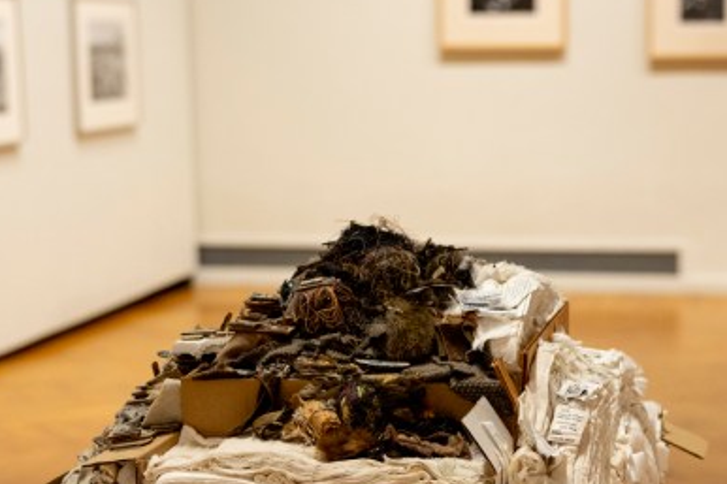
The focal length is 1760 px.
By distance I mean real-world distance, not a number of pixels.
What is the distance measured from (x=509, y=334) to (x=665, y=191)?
829 cm

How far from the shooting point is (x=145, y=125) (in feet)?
36.1

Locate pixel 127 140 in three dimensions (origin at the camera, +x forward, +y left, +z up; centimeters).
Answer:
(1071, 142, 61)

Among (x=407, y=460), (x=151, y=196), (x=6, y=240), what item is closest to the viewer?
(x=407, y=460)

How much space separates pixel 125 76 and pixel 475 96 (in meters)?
2.28

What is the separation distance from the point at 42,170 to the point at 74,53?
2.53 feet

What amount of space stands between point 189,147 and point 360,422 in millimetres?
8978

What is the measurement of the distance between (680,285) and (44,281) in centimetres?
406

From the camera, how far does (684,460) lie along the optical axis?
22.1 ft

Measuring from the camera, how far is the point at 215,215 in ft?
38.8

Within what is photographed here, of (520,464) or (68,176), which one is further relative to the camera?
(68,176)

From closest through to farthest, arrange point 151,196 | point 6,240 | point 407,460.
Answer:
point 407,460 < point 6,240 < point 151,196

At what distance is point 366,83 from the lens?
37.8 feet

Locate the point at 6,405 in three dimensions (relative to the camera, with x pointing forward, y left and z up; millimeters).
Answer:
(7820, 1577, -726)

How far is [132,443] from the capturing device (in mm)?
3083

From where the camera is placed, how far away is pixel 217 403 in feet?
9.95

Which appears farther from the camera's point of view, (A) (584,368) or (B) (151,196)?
(B) (151,196)

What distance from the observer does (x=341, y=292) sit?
3111 millimetres

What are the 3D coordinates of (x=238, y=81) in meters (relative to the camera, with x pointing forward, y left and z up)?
(11.74, 0.83, 1.06)

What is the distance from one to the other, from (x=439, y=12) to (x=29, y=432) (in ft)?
16.5

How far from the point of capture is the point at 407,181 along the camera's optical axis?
37.7 ft

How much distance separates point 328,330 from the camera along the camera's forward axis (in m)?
3.11

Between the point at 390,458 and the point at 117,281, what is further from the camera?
the point at 117,281
